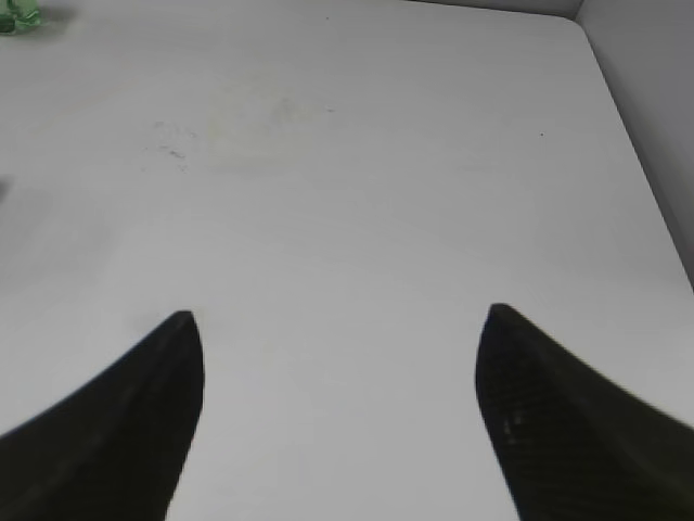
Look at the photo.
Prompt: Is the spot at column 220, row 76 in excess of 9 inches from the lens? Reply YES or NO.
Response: YES

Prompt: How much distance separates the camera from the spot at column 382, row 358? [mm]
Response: 341 millimetres

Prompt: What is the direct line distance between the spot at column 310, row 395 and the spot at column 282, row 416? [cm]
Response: 2.1 centimetres

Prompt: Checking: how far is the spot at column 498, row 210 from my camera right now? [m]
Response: 0.429 metres

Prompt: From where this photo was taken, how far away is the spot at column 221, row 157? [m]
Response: 0.438 metres

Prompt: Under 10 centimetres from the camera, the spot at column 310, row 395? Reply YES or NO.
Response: NO

